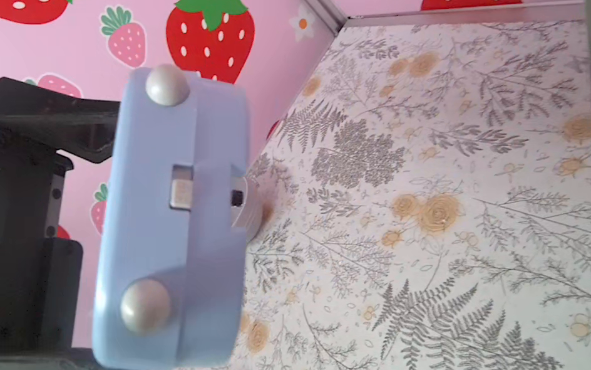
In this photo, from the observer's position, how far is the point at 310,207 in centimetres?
61.1

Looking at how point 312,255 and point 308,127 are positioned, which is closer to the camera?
point 312,255

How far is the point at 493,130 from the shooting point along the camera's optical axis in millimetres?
482

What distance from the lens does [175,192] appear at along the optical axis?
0.339 ft

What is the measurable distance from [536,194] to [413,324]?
0.157m

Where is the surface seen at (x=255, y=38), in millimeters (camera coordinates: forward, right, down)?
(775, -79, -256)

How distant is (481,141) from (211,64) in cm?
46.2

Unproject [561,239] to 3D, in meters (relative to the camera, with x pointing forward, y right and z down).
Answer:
(0.389, 0.215, 0.041)

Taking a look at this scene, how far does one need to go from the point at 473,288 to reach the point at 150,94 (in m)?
0.380

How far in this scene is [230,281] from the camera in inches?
4.14

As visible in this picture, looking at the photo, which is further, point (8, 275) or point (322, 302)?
point (322, 302)

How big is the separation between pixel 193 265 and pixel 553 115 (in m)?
0.445

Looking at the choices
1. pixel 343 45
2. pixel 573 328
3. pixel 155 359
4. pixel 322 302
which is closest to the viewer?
pixel 155 359

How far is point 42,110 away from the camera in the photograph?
153mm

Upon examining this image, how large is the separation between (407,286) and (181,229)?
0.391 m

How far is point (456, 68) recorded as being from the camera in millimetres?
561

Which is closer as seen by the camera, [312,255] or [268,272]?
[312,255]

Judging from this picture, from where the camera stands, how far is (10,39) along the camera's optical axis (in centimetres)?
56.3

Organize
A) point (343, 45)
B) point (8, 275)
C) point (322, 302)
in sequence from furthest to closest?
point (343, 45) > point (322, 302) > point (8, 275)

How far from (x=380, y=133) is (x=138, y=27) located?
41.7 cm

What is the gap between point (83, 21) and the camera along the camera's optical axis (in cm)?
61.0

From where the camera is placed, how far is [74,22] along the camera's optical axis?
604mm

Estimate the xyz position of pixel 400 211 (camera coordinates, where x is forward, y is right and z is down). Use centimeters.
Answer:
(50.9, 11.6, 2.7)
